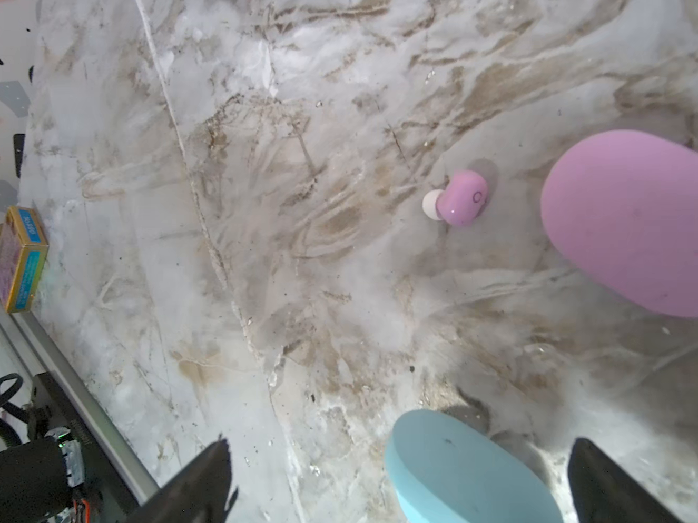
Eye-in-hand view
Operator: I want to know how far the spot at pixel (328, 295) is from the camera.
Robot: Around 19.1 cm.
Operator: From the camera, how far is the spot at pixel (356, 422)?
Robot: Around 18.2 cm.
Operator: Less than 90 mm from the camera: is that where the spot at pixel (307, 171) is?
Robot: No.
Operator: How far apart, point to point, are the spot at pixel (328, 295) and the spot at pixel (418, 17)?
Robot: Around 13.2 cm.
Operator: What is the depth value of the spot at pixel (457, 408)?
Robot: Around 14.9 cm.
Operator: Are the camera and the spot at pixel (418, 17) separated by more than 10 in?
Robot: No.
